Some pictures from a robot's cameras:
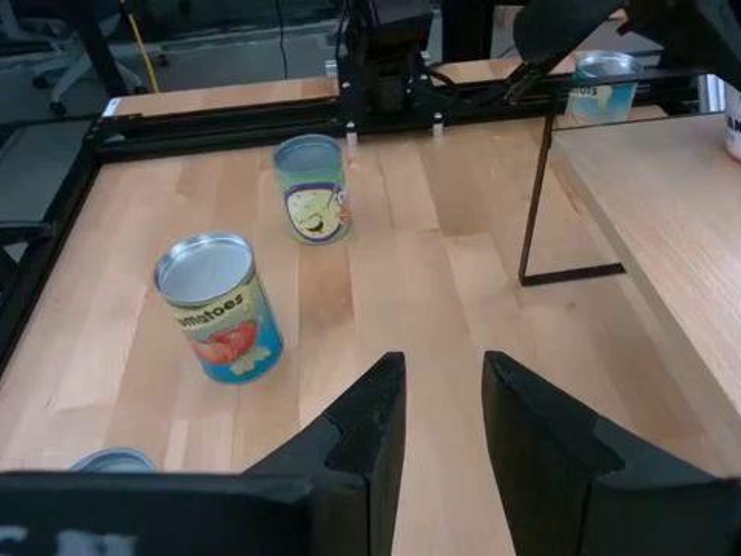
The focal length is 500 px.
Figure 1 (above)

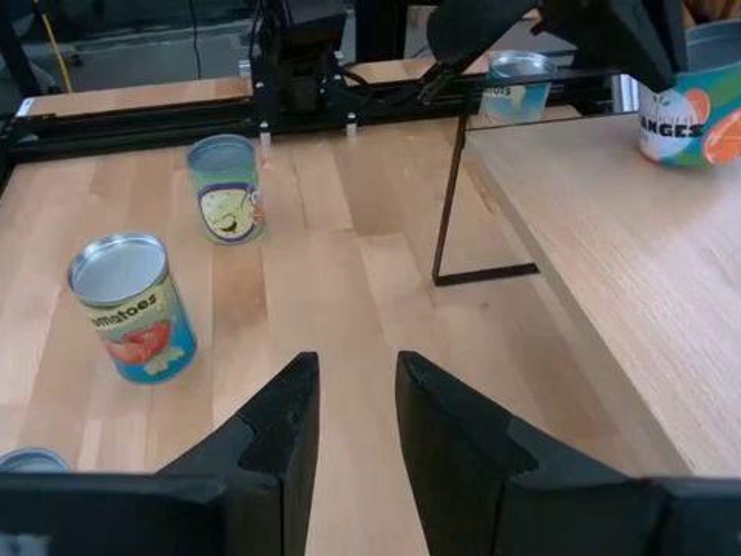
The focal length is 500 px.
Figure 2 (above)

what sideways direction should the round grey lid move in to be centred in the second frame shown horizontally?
Right
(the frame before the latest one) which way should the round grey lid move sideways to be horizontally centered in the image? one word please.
Right
